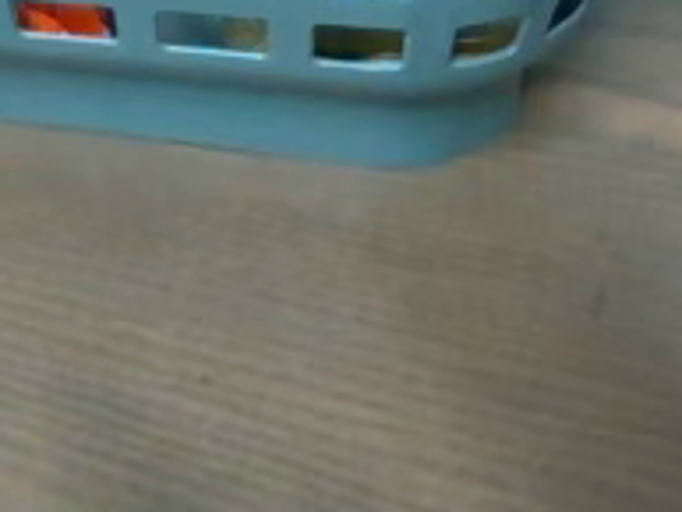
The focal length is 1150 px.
| est. distance the surface at (337, 213) to the surface at (514, 224) | 4cm |
| estimated depth of the surface at (213, 146) | 31cm |
| distance from the surface at (553, 453) to the surface at (213, 146) | 12cm |
| Distance (the surface at (86, 270), the surface at (40, 12)) | 7cm |
